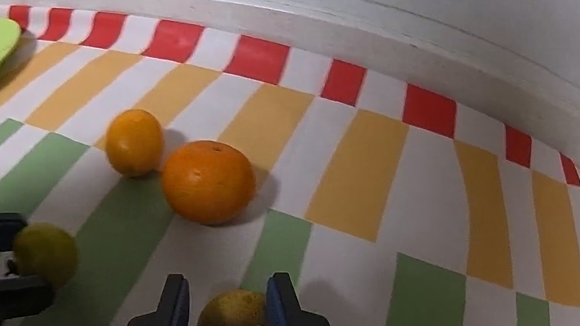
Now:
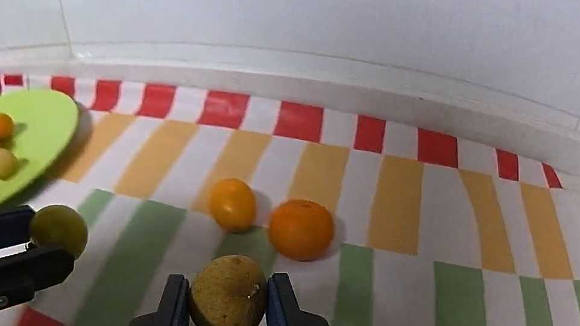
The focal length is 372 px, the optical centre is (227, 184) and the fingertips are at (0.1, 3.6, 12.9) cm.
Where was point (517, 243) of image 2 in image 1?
[519, 246]
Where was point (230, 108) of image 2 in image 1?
[180, 40]
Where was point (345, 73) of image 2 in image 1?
[322, 7]
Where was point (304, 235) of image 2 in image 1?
[208, 187]
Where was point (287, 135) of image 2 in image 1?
[239, 73]
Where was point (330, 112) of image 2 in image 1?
[298, 52]
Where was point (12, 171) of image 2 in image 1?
out of view
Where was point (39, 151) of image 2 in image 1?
out of view
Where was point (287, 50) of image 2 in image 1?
out of view
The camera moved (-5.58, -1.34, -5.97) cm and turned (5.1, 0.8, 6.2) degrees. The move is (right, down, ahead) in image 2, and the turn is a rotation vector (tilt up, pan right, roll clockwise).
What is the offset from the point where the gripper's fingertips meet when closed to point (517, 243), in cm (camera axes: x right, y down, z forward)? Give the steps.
Match in image 1: (519, 246)
Lens distortion: too large to triangulate
Depth ≈ 22.3 cm
Right of the camera ≈ 22.6 cm
Down from the camera ≈ 4.5 cm
From the fingertips = (right, down, depth) - fingertips = (22.6, 4.5, 22.3) - (0.1, 3.6, 12.9) = (22.5, 0.9, 9.4) cm
Between the fingers? no
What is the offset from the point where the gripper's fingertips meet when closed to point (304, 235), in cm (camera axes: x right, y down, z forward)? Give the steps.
Match in image 1: (208, 187)
Lens distortion: small
With the camera's turn undone = (208, 187) rotated by (-5.1, -0.8, -6.2) degrees = (205, 223)
Disparity in x = 205 - 304 = -99 px
Pixels from centre = 205 - 227 = -22 px
Depth = (focal length · move right - pixels from centre · move ahead) / disparity = (372 · (-5.58) - (-22) · (-5.97)) / (-99) = (-2075.76 - 131.34) / (-99) = -2207.1 / (-99) = 22.3 cm
Right of the camera = (x - centre x) · depth / focal length = (304 - 227) · 22.3 / 372 = 4.6 cm
Down from the camera = (y - centre y) · depth / focal length = (235 - 184) · 22.3 / 372 = 3.1 cm
From the fingertips = (right, down, depth) - fingertips = (4.6, 3.1, 22.3) - (0.1, 3.6, 12.9) = (4.5, -0.5, 9.4) cm
Between the fingers? no
